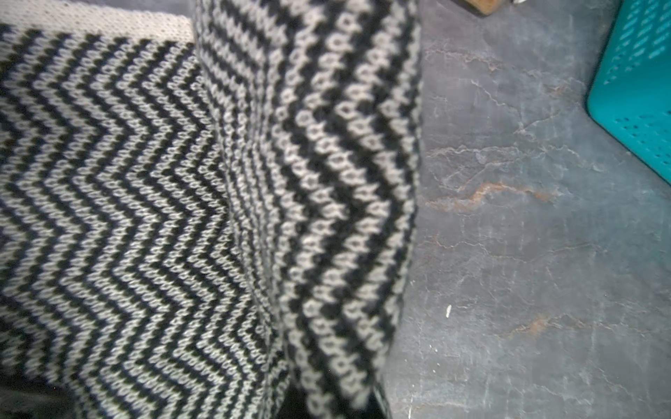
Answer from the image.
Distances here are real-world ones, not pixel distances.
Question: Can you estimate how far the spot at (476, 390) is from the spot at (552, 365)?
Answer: 3 inches.

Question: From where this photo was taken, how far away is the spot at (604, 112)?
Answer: 8 inches.

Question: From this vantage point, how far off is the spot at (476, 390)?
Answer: 7 inches.

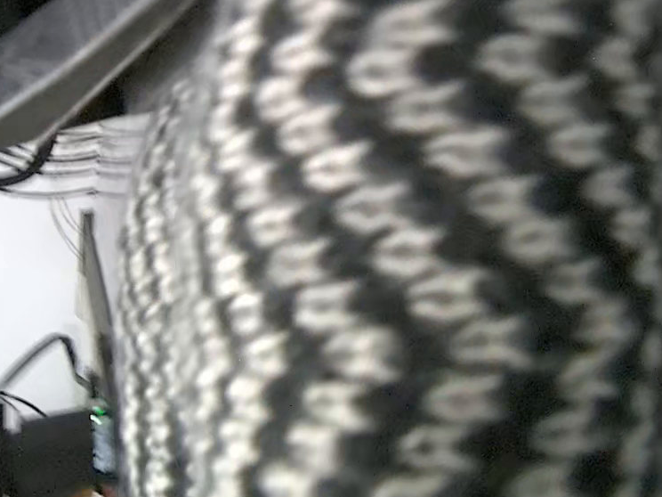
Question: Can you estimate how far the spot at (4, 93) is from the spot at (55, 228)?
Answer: 28 inches.

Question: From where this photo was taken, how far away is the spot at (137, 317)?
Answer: 5 inches.

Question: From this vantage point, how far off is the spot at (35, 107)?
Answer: 4 inches.

